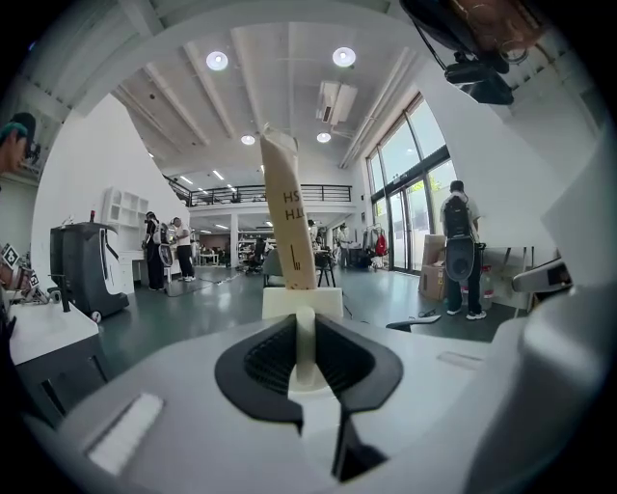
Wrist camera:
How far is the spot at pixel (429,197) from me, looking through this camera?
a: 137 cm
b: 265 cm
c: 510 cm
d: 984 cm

b

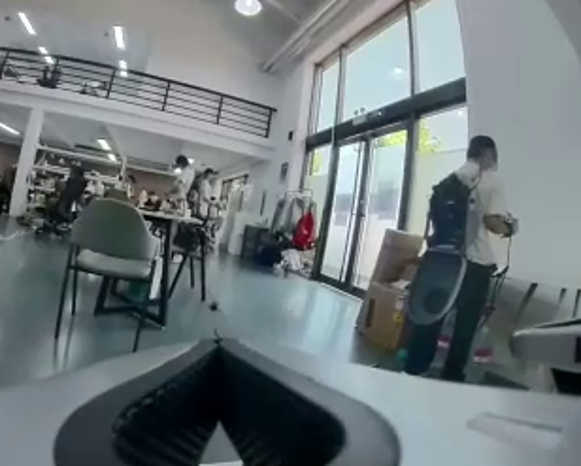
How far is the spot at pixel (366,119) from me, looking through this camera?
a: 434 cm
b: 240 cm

a

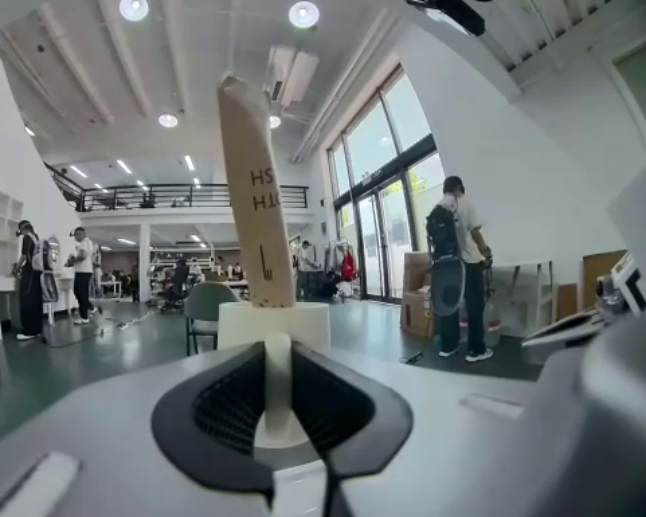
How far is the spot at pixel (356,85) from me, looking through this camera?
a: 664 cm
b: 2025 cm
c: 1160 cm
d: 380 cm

d

